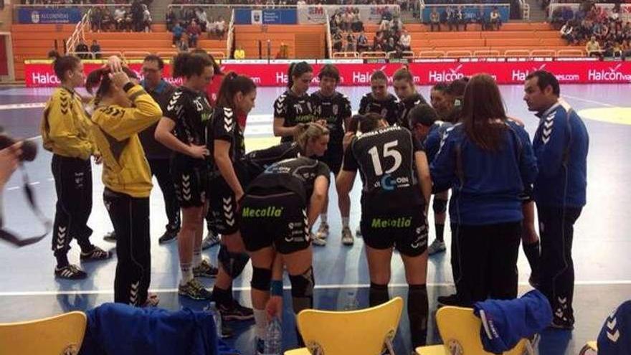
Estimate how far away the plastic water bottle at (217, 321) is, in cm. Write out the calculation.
Edges: (208, 304), (223, 336)
Actual span ~ 24.5 cm
Apparent span = sqrt((223 - 208)**2 + (336 - 304)**2) = 35 px
Focal length ~ 620 px
Depth = focal length * actual span / apparent span = 620 * 24.5 / 35 = 434.0 cm
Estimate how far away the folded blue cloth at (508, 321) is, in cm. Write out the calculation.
Edges: (480, 329), (552, 312)
Actual span ~ 32.7 cm
Apparent span = sqrt((552 - 480)**2 + (329 - 312)**2) = 74 px
Depth = focal length * actual span / apparent span = 620 * 32.7 / 74 = 274.0 cm
